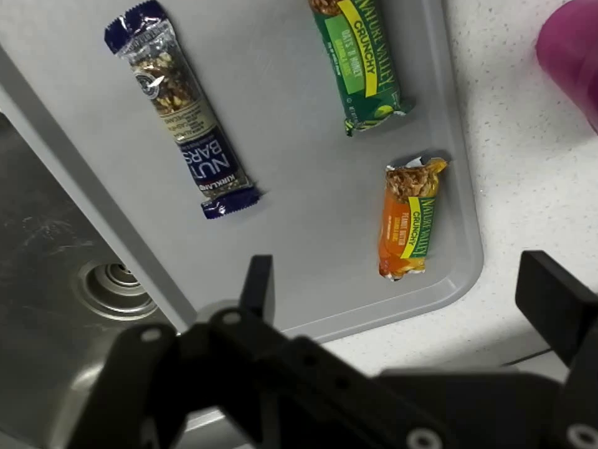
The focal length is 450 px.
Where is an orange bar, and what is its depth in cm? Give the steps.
Pixel: (409, 217)
Edges: (382, 210), (433, 222)
Size in pixels = √((433 − 382)² + (222 − 210)²) = 52 px
Real size ≈ 4.3 cm
Distance from the camera = focal length × real size ÷ size in pixels = 450 × 4.3 ÷ 52 = 37.2 cm
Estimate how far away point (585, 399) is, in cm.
7.6
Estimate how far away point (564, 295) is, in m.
0.13
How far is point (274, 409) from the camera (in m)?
0.09
